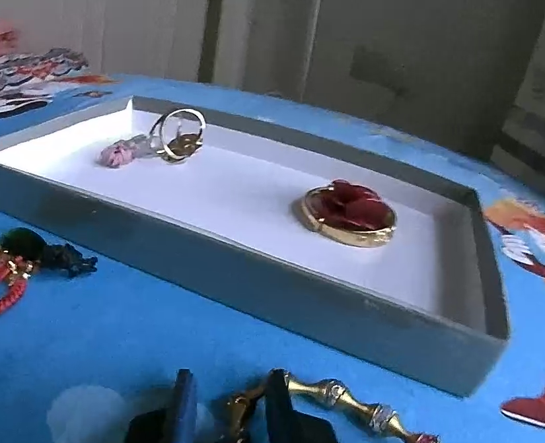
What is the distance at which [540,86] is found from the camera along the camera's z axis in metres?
0.598

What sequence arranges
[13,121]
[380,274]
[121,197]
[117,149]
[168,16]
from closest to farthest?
[380,274] < [121,197] < [117,149] < [13,121] < [168,16]

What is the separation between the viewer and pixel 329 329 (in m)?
0.152

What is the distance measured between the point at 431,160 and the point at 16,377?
45.1 centimetres

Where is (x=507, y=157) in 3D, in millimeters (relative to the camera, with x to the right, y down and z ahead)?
(433, -133, 660)

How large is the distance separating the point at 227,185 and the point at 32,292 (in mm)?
147

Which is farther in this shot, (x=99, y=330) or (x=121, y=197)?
(x=121, y=197)

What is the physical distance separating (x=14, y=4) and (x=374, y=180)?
1.430 meters

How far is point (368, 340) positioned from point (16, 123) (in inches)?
15.39

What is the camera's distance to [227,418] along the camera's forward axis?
117 mm

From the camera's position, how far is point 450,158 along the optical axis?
481mm

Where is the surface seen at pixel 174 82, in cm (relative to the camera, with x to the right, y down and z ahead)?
(-13.4, -20.4, 55.2)

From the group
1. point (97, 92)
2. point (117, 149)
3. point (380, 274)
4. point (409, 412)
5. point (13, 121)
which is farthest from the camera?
point (97, 92)

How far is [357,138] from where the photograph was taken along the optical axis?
451 millimetres

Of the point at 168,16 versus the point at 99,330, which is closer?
the point at 99,330

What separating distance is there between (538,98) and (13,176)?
0.774m

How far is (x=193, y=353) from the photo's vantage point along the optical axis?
141 mm

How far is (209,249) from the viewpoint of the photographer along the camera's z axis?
0.509ft

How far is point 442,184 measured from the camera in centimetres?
27.8

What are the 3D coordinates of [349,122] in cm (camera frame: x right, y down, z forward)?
(10.0, -12.9, 51.0)

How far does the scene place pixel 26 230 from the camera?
0.181 m

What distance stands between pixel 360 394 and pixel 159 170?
0.201 metres

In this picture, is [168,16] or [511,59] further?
[168,16]
